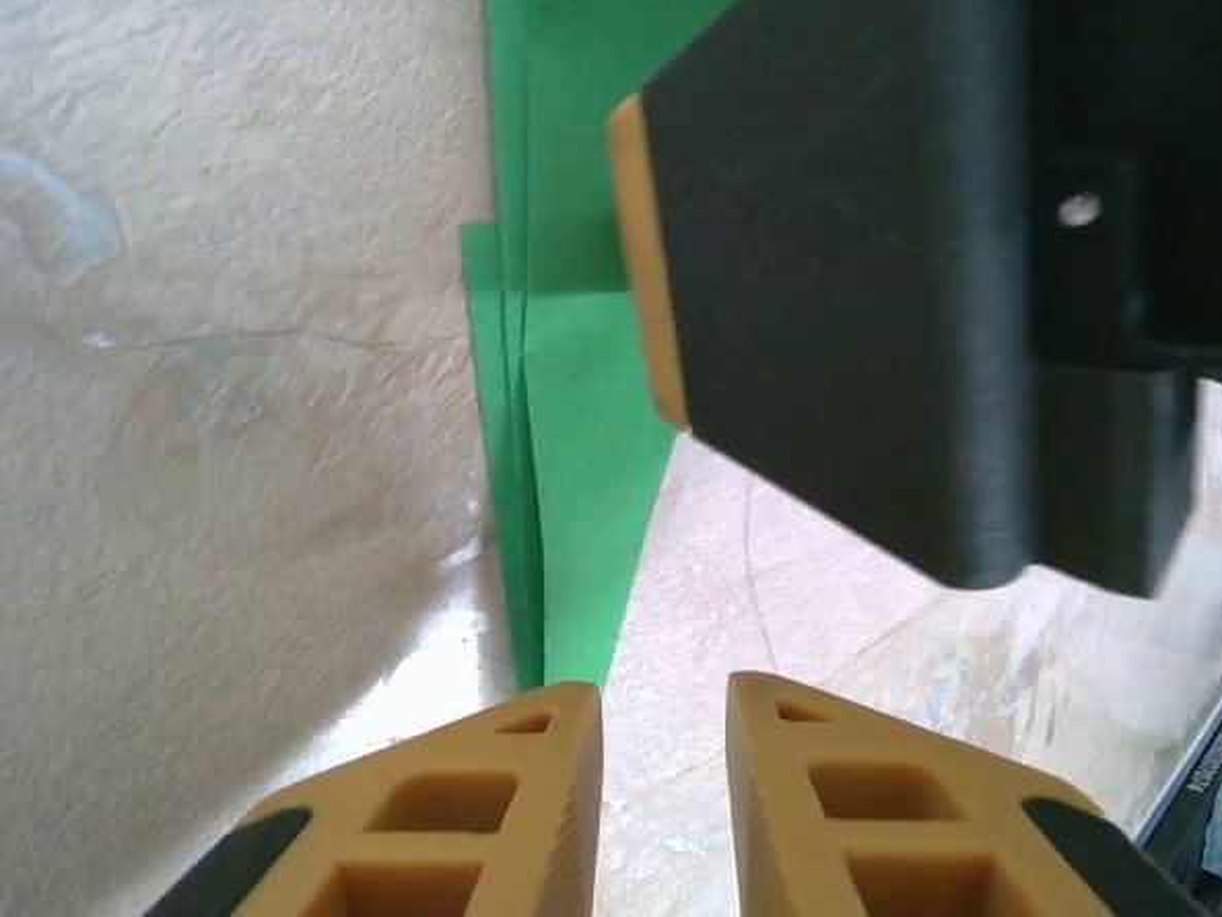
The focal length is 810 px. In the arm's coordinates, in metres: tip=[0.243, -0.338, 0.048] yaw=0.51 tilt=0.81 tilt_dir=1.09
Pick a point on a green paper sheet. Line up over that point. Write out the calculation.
Green paper sheet: at (592, 5)
Where the gripper would land: (521, 646)
Offset right in the picture ≈ 0.009 m
Offset up in the picture ≈ 0.092 m
Picture right, in the arm's axes = (cos(yaw), sin(yaw)) = (cos(0.51), sin(0.51)) = (0.873, 0.488)
Picture up, in the arm's axes = (-sin(yaw), cos(yaw)) = (-0.488, 0.873)
Move = offset right · picture right + offset up · picture up = 0.009 · (0.873, 0.488) + 0.092 · (-0.488, 0.873) = (-0.037, 0.085) m
Goal = tip + move = (0.243, -0.338) + (-0.037, 0.085) = (0.206, -0.253) m
Distance to move = √((-0.037)² + 0.085²) = 0.093 m
Already lined up (within 0.02 m)? 0.093 ≥ 0.02, so no
